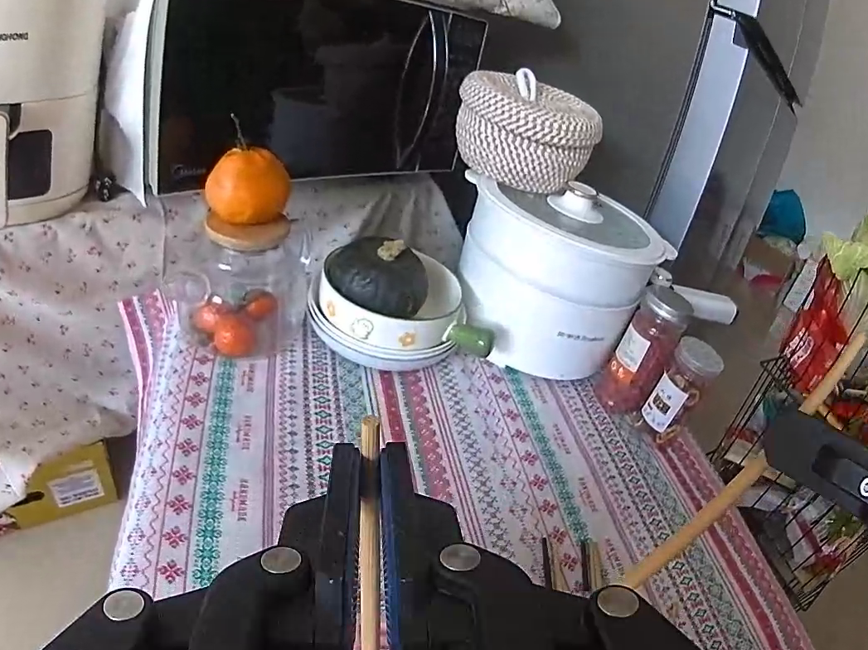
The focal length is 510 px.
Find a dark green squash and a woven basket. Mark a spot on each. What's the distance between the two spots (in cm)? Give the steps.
Dark green squash: at (379, 276), depth: about 49.2 cm
Woven basket: at (526, 134), depth: about 47.8 cm
Difference in the image plane: about 21.2 cm
Depth difference = 49.2 - 47.8 = 1.4 cm
Straight-line distance = sqrt(difference in the image plane^2 + depth difference^2) = sqrt(21.2^2 + 1.4^2) = 21.2 cm
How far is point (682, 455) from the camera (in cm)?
49.6
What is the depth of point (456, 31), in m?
0.597
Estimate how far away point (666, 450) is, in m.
0.500
